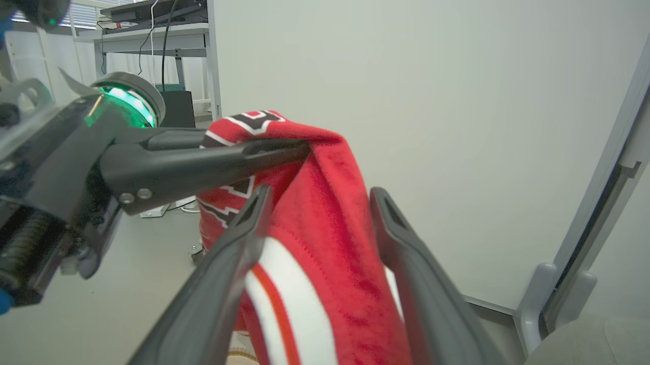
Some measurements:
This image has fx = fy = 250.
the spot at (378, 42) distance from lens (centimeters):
56
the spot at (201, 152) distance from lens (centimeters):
10
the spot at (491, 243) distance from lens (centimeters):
60
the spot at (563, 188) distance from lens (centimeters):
50
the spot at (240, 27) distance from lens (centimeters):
68
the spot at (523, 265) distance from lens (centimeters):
59
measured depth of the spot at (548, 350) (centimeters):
35
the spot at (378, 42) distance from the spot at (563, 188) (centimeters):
51
